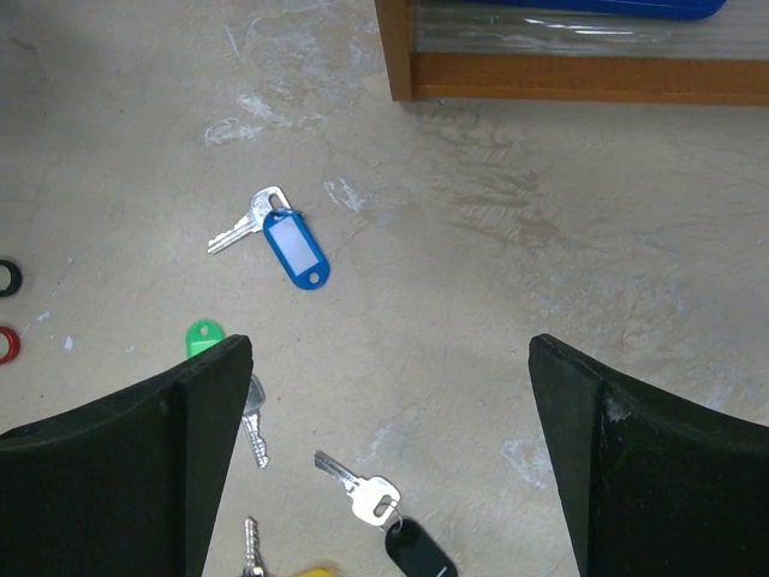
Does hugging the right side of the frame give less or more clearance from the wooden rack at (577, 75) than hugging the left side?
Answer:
less
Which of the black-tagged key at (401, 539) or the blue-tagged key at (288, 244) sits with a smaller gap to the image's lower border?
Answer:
the black-tagged key
